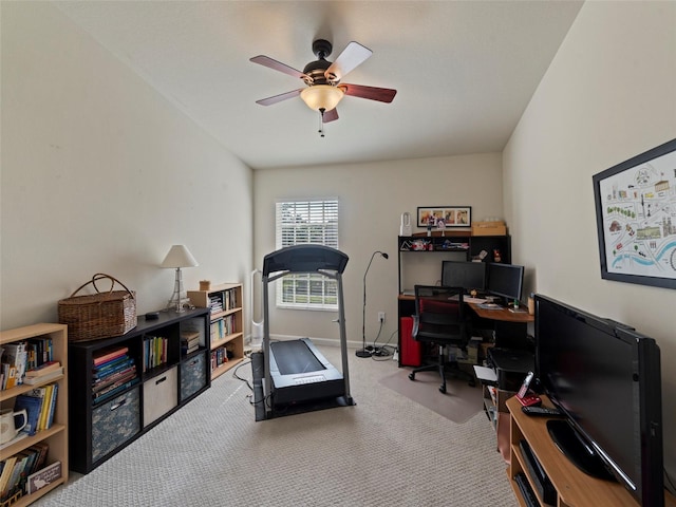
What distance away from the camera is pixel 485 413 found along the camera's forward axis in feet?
7.93

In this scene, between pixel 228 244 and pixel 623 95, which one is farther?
pixel 228 244

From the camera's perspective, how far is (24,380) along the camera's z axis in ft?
5.08

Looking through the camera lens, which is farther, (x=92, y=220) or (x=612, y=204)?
(x=92, y=220)

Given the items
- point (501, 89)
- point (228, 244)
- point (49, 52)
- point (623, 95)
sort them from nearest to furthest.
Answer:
1. point (623, 95)
2. point (49, 52)
3. point (501, 89)
4. point (228, 244)

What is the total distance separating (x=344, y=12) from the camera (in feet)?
5.65

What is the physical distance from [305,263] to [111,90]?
2.09 metres

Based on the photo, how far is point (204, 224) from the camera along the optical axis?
134 inches

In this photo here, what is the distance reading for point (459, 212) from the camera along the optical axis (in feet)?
12.8

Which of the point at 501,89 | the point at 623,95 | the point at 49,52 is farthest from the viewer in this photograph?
the point at 501,89

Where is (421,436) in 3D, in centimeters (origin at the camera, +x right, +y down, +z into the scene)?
(63, 138, 213)

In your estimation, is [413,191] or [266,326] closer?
[266,326]

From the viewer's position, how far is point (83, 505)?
5.09 ft

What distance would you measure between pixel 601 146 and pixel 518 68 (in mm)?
1082

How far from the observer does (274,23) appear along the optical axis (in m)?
1.81

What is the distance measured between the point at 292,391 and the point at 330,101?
240 centimetres

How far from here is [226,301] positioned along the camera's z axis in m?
3.49

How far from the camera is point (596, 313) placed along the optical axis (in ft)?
5.27

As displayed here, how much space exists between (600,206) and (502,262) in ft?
7.33

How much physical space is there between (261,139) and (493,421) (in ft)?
12.3

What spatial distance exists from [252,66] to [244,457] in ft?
9.36

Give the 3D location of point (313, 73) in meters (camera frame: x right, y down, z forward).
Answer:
(-0.17, -1.23, 1.93)

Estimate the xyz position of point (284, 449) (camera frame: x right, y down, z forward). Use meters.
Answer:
(-0.38, 1.39, 2.00)
